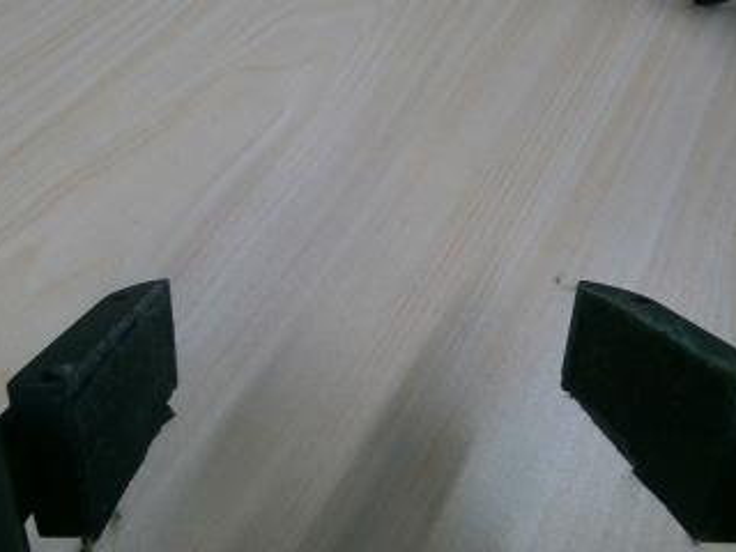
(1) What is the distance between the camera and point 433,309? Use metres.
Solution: 0.143 metres
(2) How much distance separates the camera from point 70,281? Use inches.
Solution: 5.2 inches
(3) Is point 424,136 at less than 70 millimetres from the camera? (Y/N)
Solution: N
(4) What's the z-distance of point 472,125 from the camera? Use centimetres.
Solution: 17.4 centimetres
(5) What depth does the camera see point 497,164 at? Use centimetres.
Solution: 16.8 centimetres
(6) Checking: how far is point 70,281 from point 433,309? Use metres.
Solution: 0.102 metres
